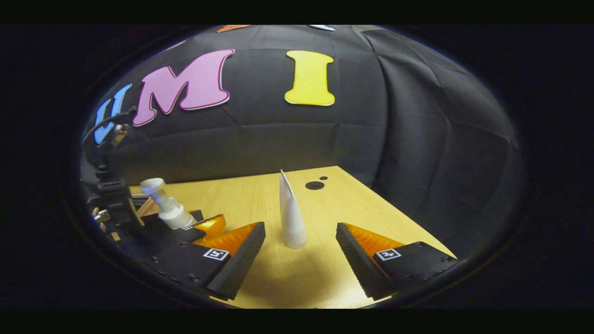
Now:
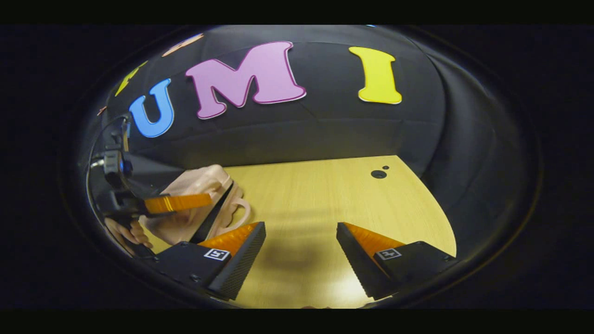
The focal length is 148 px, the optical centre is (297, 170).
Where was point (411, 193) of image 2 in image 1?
[359, 199]
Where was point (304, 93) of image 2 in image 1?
[227, 98]
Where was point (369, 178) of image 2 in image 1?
[304, 190]
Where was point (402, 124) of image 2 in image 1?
[338, 128]
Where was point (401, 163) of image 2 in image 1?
[344, 173]
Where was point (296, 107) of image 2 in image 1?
[219, 113]
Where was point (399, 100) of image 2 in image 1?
[332, 101]
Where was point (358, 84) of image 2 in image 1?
[287, 86]
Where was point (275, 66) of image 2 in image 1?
[209, 72]
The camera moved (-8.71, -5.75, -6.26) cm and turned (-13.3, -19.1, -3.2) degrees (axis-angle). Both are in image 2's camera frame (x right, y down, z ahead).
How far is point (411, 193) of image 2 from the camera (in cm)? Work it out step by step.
Match in image 1: (359, 199)
Lens distortion: too large to triangulate
Estimated depth ≈ 35.2 cm
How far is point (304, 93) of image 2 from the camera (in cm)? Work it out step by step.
Match in image 1: (227, 98)
Lens distortion: too large to triangulate
Estimated depth ≈ 37.2 cm
